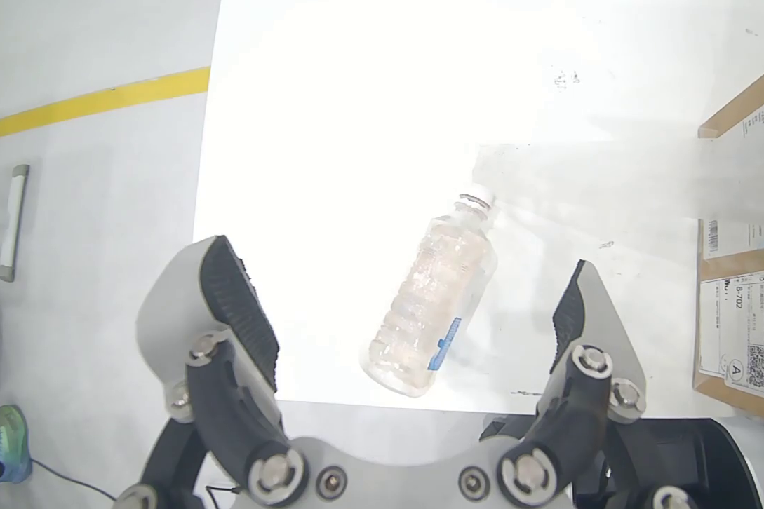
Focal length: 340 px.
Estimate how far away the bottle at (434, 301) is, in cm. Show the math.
Real size ≈ 18.1 cm
Edge pixels: (391, 389), (489, 190)
Size in pixels = √((489 - 391)² + (389 - 190)²) = 222 px
Distance from the camera = focal length · real size / size in pixels = 340 · 18.1 / 222 = 27.7 cm
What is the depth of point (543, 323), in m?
0.30
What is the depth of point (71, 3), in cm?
136.2
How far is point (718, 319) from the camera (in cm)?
24.1
